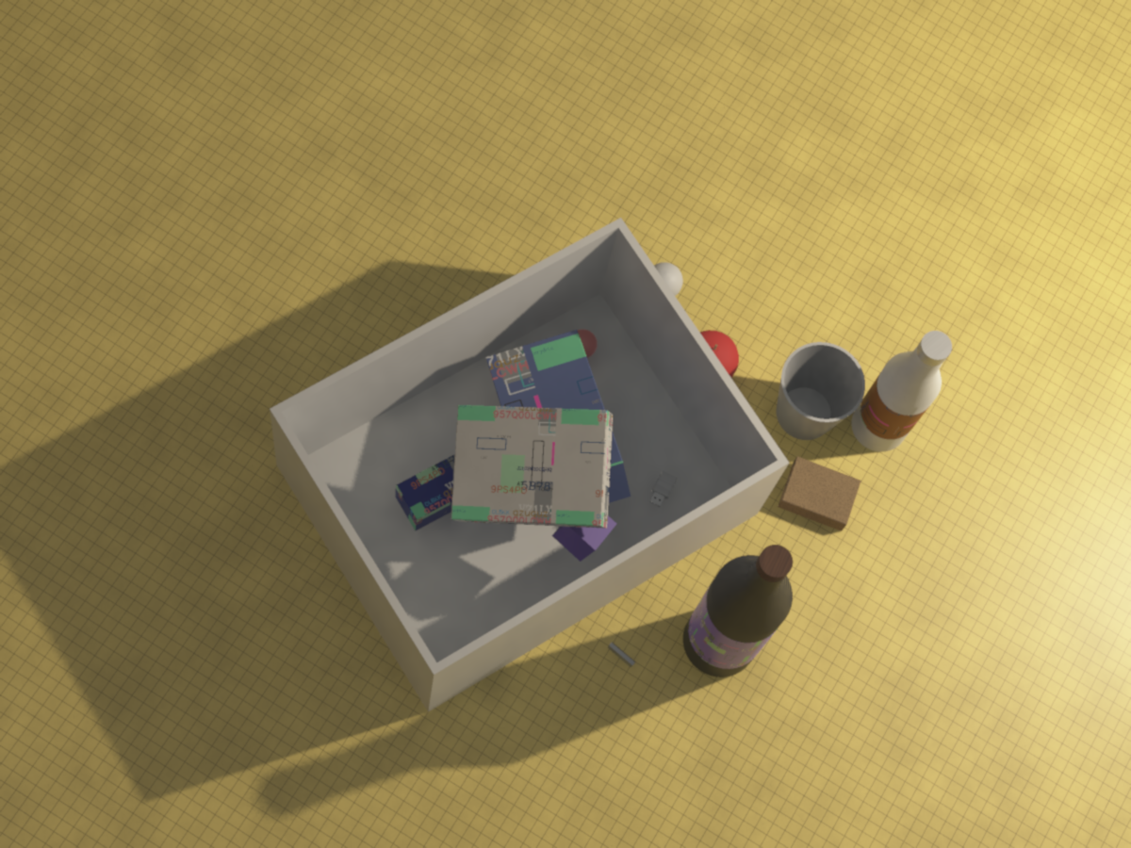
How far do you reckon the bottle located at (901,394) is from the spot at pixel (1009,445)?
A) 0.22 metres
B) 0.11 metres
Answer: A) 0.22 metres
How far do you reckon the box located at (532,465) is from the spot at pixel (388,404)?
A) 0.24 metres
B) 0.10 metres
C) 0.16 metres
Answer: A) 0.24 metres
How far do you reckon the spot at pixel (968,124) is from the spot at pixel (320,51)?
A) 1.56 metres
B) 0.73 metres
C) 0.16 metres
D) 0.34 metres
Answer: B) 0.73 metres
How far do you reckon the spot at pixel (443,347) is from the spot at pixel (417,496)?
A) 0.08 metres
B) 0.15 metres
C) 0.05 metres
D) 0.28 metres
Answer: B) 0.15 metres
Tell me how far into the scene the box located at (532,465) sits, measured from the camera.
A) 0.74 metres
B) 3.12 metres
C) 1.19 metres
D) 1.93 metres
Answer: D) 1.93 metres
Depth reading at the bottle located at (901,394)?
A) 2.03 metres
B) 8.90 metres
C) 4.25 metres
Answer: A) 2.03 metres
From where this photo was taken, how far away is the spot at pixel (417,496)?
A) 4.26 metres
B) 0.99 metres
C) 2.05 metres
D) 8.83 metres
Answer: C) 2.05 metres
